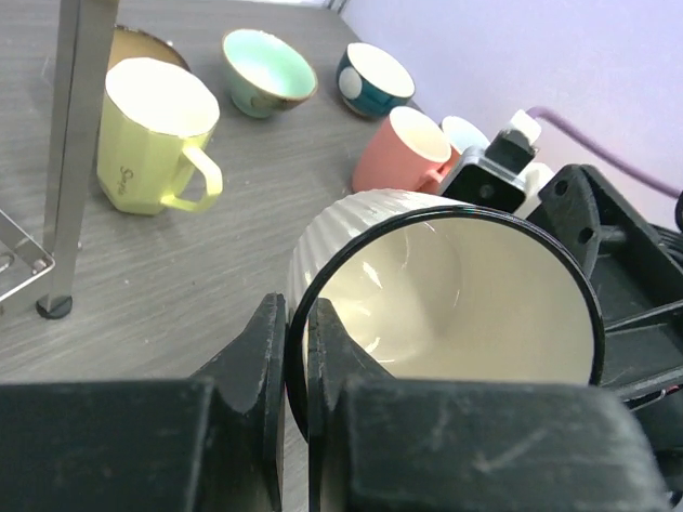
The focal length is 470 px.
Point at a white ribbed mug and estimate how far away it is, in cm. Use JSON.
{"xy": [457, 290], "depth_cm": 17.8}
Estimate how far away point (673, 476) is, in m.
0.36
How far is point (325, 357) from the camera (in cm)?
9.6
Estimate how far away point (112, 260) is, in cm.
37.7
